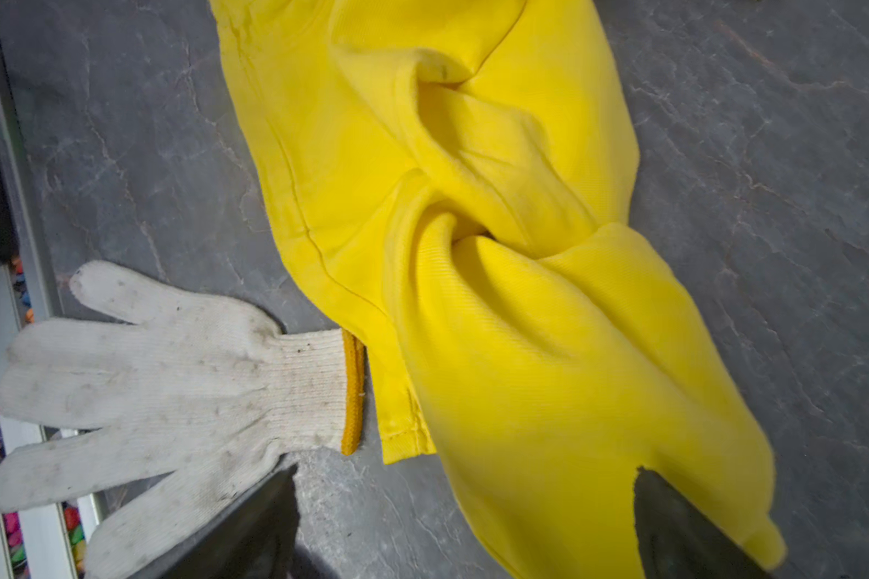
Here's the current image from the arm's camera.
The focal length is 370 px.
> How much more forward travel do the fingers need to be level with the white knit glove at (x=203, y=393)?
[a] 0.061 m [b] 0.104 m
b
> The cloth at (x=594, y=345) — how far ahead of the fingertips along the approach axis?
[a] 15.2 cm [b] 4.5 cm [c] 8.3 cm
b
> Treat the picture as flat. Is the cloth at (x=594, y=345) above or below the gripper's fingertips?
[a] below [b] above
b
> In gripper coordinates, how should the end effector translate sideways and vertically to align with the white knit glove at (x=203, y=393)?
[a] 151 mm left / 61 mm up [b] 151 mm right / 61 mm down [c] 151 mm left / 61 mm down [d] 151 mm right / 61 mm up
c
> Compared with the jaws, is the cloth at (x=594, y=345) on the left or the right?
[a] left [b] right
b
